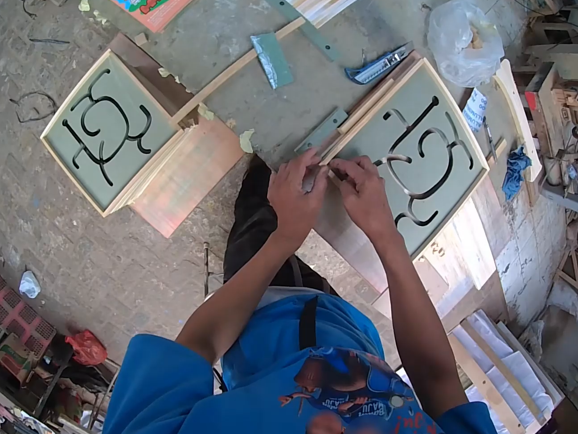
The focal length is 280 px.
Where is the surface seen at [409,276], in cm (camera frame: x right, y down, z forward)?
(16.9, 8.3, 35.3)

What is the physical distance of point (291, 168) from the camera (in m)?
0.407

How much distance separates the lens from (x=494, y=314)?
1.812 m

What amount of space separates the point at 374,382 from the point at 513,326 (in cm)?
273.7

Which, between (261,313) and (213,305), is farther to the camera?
(261,313)

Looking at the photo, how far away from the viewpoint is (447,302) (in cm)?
62.7

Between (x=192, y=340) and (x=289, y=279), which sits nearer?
(x=192, y=340)

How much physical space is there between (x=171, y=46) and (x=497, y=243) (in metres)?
0.884

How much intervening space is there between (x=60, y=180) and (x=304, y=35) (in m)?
1.298

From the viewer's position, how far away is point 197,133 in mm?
751

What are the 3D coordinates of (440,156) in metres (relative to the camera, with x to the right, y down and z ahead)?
(0.307, -0.120, 0.483)

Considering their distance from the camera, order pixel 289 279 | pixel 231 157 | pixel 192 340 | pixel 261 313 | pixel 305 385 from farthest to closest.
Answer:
pixel 231 157 → pixel 289 279 → pixel 261 313 → pixel 192 340 → pixel 305 385

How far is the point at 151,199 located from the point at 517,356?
8.259 ft

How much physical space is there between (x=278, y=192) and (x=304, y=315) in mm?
189

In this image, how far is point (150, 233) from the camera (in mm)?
1191

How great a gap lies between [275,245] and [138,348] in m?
0.242

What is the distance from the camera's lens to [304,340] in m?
0.344

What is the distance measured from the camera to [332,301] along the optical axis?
0.490 metres

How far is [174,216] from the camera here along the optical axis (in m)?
0.810

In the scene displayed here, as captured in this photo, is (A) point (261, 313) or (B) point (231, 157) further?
(B) point (231, 157)

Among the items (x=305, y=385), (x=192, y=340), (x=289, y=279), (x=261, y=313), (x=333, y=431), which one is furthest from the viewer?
(x=289, y=279)

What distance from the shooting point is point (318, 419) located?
19.8 centimetres

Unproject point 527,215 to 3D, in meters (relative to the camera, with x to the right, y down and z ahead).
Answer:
(1.826, -0.011, 1.490)
